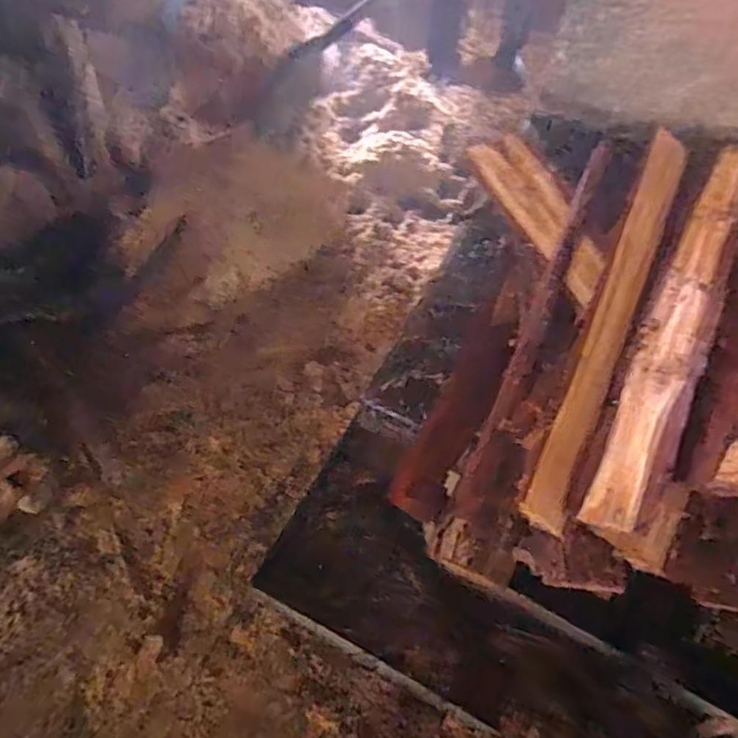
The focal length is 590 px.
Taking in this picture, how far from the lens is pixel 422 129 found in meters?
2.136

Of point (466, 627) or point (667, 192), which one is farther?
point (466, 627)

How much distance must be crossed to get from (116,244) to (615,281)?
64.73 inches

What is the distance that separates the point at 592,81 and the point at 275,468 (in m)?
1.069

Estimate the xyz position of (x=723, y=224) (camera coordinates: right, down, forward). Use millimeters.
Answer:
(357, -147, 646)

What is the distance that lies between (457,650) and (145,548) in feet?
2.462

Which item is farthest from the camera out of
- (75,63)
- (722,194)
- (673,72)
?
(75,63)

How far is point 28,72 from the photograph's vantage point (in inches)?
61.29

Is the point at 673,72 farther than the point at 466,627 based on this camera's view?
No

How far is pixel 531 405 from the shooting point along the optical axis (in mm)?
541

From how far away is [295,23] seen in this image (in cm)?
233.2

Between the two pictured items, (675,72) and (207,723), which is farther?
(207,723)

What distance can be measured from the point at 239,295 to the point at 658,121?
4.292 ft

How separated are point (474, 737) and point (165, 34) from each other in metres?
2.012

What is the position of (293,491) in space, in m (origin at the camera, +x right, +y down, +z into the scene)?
(-0.196, 0.304, 1.427)

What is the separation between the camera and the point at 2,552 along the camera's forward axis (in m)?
1.295

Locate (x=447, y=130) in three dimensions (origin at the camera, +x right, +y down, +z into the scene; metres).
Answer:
(0.267, -0.859, 2.181)

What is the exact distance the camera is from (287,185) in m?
1.919

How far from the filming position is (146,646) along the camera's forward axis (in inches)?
49.40

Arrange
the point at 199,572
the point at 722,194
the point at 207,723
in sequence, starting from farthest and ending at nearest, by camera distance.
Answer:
the point at 199,572 → the point at 207,723 → the point at 722,194

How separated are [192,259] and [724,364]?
1.658 meters

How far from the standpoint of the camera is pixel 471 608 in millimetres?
1272

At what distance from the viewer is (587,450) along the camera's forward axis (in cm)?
53.6
